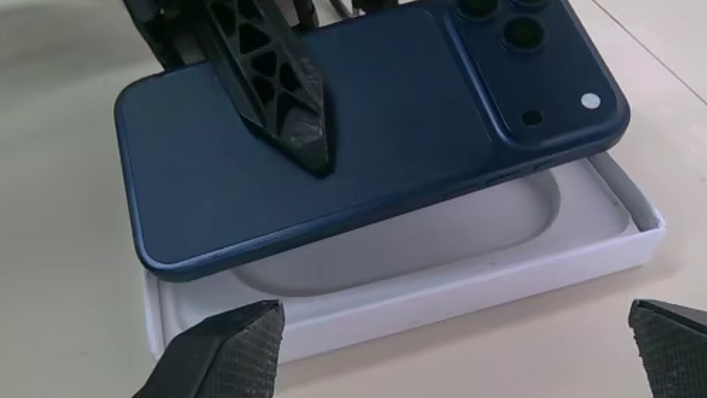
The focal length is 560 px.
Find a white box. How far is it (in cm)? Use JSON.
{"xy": [430, 279], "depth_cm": 19.8}
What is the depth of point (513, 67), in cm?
18.2
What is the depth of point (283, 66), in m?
0.167
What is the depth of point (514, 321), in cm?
21.0
